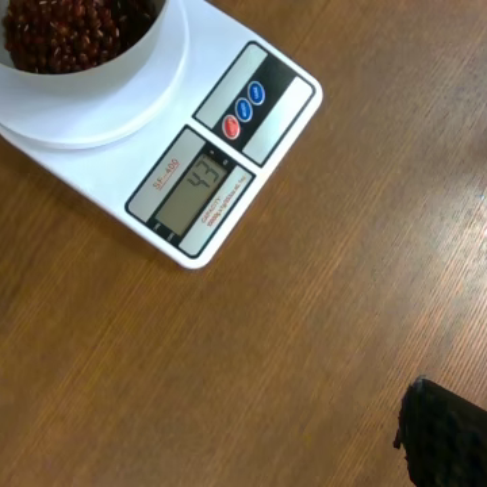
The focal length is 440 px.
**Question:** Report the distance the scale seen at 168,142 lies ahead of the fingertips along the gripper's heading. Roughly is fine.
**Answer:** roughly 0.21 m

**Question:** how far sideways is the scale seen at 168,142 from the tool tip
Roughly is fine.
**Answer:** left: 0.02 m

